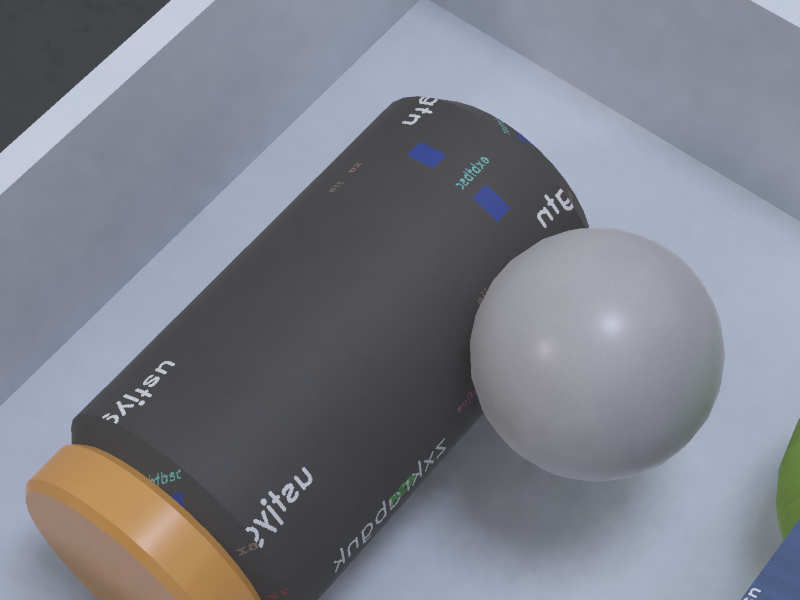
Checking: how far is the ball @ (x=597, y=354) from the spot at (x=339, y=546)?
76 millimeters.

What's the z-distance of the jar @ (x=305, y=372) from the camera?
428 millimeters.

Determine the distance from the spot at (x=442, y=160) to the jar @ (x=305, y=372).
64 millimeters.

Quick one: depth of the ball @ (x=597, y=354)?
407 millimeters.

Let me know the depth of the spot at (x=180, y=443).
418 millimeters.

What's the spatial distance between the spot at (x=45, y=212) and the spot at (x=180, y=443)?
84 millimeters.

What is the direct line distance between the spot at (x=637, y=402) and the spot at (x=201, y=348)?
98 millimeters.

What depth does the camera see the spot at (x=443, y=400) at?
446 millimeters.

